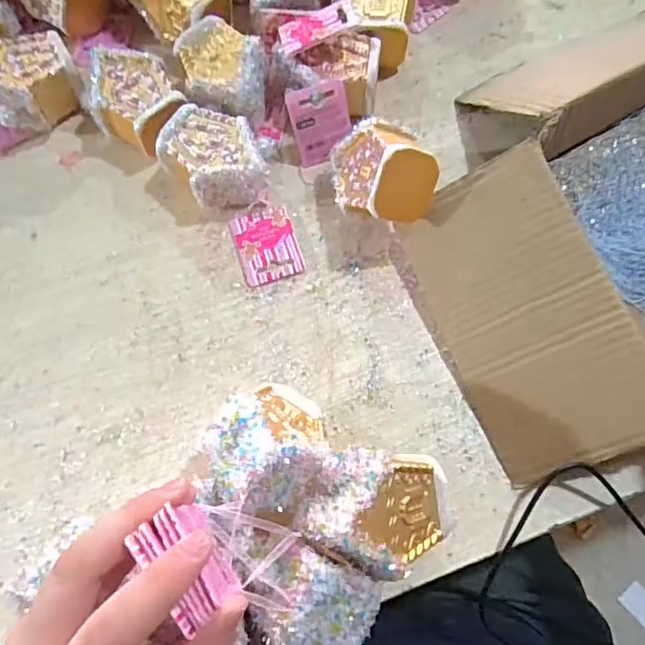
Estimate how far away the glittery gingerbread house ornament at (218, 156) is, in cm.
41.4
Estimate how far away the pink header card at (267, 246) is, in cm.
41.4
